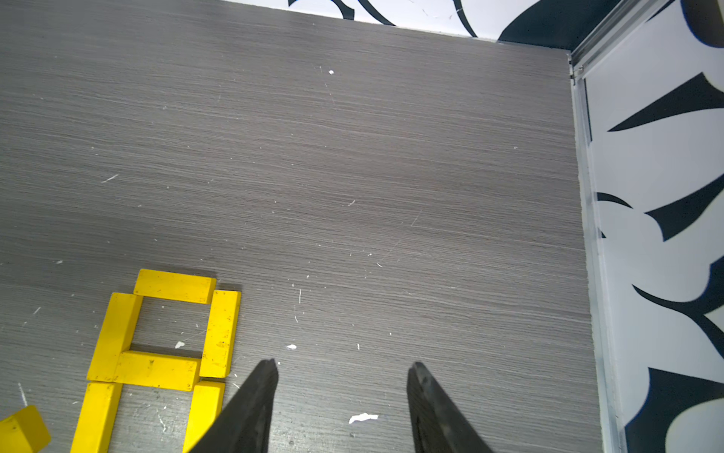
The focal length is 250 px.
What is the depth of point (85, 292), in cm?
32.7
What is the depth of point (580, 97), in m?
0.42
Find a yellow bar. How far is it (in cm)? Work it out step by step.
Pixel: (227, 299)
Edges: (206, 332), (235, 336)
Apparent size = √((235 - 206)² + (336 - 332)²) = 29 px
Actual size ≈ 3.4 cm
Depth = focal length · actual size / apparent size = 250 · 3.4 / 29 = 29.3 cm
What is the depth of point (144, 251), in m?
0.34
